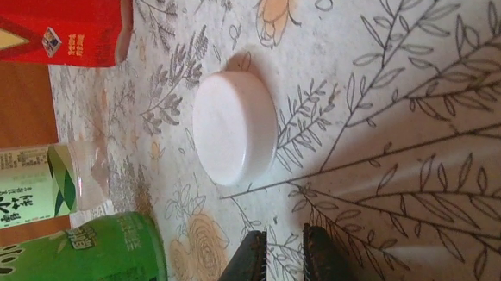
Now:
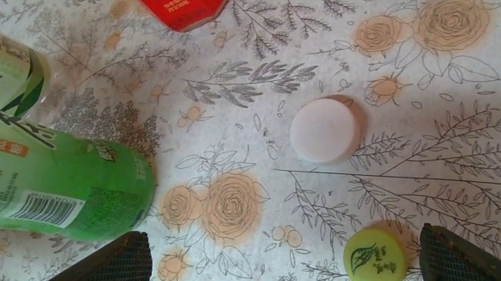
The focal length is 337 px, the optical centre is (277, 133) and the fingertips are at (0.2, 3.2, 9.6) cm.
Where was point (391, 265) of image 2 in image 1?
out of view
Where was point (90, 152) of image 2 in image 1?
[61, 252]
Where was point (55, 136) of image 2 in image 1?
[21, 253]
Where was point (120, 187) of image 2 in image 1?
[109, 270]
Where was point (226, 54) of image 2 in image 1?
[149, 66]
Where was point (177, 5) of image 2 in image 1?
[78, 45]
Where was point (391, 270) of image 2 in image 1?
out of view
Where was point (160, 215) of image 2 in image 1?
[174, 276]
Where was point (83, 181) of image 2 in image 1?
out of view
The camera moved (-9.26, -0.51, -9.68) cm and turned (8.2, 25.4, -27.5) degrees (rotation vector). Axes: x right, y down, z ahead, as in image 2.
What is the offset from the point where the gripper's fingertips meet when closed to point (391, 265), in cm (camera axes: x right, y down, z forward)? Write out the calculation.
Match in image 1: out of view, so can't triangulate
Depth by eye: about 15.7 cm
Right of the camera = (x - centre x) * depth / focal length = (391 - 277) * 15.7 / 337 = 5.3 cm
Down from the camera = (y - centre y) * depth / focal length = (265 - 133) * 15.7 / 337 = 6.1 cm
Offset = (right, down, depth) - fingertips = (5.3, 6.1, 15.7) - (0.2, 3.2, 9.6) = (5.1, 2.9, 6.1) cm
Would closing now pinch that exact spot? no
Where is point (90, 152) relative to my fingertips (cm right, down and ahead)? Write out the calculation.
Match in image 1: (61, 252)
Lens distortion: small
With the camera's turn undone = (61, 252) rotated by (-8.2, -25.4, 27.5) degrees = (-373, 154)
Shift in x = -373 - 90 = -463 px
Pixels from centre = -373 - 277 = -650 px
Depth = (focal length * move right - pixels from centre * move ahead) / shift = (337 * (-9.26) - (-650) * (-9.68)) / (-463) = (-3120.62 - 6292) / (-463) = -9412.62 / (-463) = 20.3 cm
Right of the camera = (x - centre x) * depth / focal length = (90 - 277) * 20.3 / 337 = -11.3 cm
Down from the camera = (y - centre y) * depth / focal length = (152 - 133) * 20.3 / 337 = 1.1 cm
Offset = (right, down, depth) - fingertips = (-11.3, 1.1, 20.3) - (0.2, 3.2, 9.6) = (-11.5, -2.1, 10.7) cm
Would closing now pinch that exact spot? no
